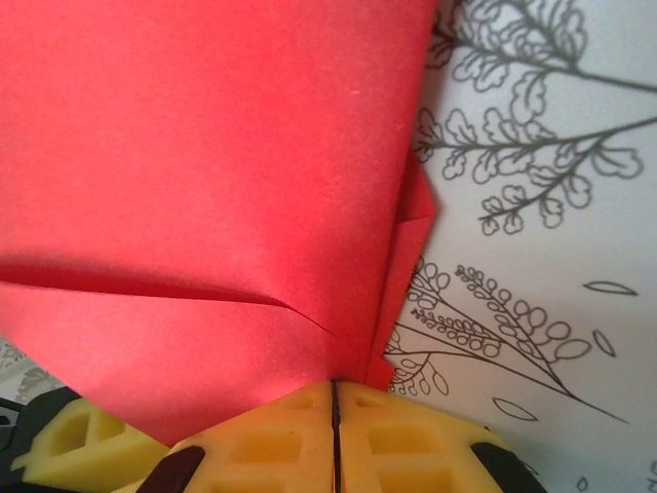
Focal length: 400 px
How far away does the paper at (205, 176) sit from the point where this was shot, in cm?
7
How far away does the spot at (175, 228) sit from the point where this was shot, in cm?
8
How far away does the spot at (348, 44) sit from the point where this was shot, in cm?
5
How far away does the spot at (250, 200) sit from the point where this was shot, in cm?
7
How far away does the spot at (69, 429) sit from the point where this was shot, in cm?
11
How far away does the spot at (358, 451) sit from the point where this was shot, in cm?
6
